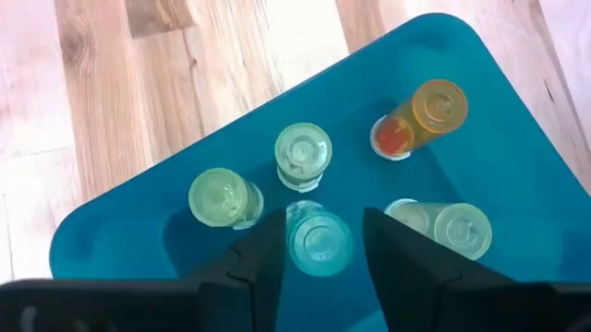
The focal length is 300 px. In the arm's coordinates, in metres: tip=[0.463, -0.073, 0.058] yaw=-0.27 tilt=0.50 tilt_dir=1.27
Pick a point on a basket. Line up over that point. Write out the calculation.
Basket: pixel (517, 166)
Where the gripper would land: (325, 217)
Error right in the picture ≈ 0.092 m
Error up in the picture ≈ 0.022 m
Picture right, in the arm's axes = (cos(yaw), sin(yaw)) = (cos(-0.27), sin(-0.27)) = (0.964, -0.267)
Picture up, in the arm's axes = (-sin(yaw), cos(yaw)) = (0.267, 0.964)
Move = error right × picture right + error up × picture up = 0.092 × (0.964, -0.267) + 0.022 × (0.267, 0.964) = (0.095, -0.003) m
Goal = tip + move = (0.463, -0.073) + (0.095, -0.003) = (0.558, -0.076) m
Distance to move = √(0.095² + (-0.003)²) = 0.095 m
Lined up before the move (within 0.02 m)? 0.095 ≥ 0.02, so no
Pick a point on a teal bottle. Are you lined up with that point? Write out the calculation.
Teal bottle: pixel (318, 241)
Where the gripper would land: (325, 217)
Error right in the picture ≈ -0.003 m
Error up in the picture ≈ -0.009 m
Picture right, in the arm's axes = (cos(yaw), sin(yaw)) = (cos(-0.27), sin(-0.27)) = (0.964, -0.267)
Picture up, in the arm's axes = (-sin(yaw), cos(yaw)) = (0.267, 0.964)
Move = error right × picture right + error up × picture up = -0.003 × (0.964, -0.267) + (-0.009) × (0.267, 0.964) = (-0.005, -0.008) m
Goal = tip + move = (0.463, -0.073) + (-0.005, -0.008) = (0.458, -0.081) m
Distance to move = √((-0.005)² + (-0.008)²) = 0.009 m
Lined up (within 0.02 m)? 0.009 < 0.02, so yes
